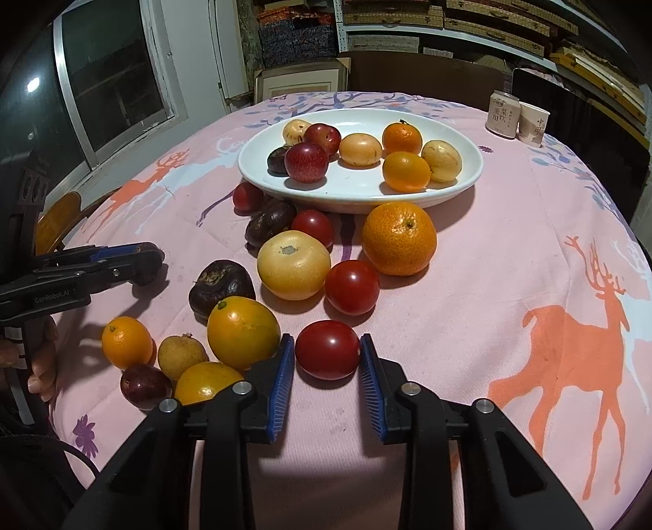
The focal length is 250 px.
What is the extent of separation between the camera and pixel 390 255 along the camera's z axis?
138mm

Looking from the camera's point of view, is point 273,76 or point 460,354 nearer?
point 460,354

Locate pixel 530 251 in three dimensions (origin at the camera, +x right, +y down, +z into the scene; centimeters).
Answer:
(16.5, -2.1, 15.4)

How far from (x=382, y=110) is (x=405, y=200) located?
0.24 metres

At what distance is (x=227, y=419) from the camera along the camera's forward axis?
0.198 ft

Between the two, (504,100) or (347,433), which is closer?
(347,433)

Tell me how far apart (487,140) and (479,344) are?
15.08 inches

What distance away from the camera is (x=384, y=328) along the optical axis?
0.13 metres

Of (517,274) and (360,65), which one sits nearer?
(517,274)

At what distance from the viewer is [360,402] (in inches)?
4.31

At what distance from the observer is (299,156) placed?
196 millimetres

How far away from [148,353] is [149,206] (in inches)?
9.02

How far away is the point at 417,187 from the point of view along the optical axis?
7.36 inches

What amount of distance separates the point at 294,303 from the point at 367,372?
0.07 meters

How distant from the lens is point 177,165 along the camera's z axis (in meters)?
0.32

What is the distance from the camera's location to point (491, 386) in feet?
0.33

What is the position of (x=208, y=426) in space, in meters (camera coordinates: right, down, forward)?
(-0.034, 0.042, 0.057)
